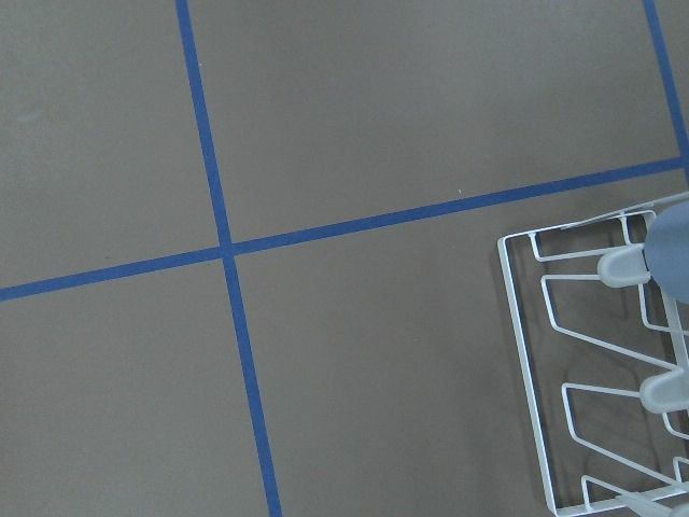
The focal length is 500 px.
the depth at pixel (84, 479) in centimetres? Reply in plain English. The camera is 40.7 cm from pixel (84, 479).
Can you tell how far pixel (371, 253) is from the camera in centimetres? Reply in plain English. Its depth is about 42.2 cm.
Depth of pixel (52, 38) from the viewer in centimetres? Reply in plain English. Looks like 43.1 cm.
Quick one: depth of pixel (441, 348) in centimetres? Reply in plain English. The camera is 41.7 cm from pixel (441, 348).
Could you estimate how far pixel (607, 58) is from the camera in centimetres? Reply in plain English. Close to 43.6 cm.
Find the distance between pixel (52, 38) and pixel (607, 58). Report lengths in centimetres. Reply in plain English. Roughly 48.4 cm in a straight line.
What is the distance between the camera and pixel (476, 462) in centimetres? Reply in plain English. Depth: 41.1 cm.
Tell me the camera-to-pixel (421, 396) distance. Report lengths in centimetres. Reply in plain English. Around 41.4 cm.
